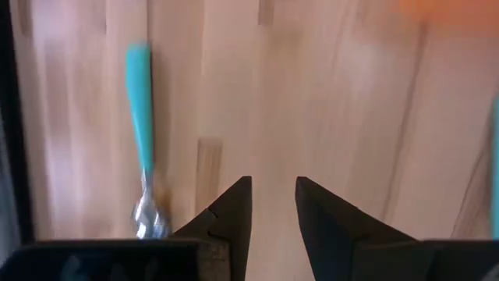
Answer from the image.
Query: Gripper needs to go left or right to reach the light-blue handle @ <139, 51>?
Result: Left
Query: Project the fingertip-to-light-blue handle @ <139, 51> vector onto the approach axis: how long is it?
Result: 136 millimetres
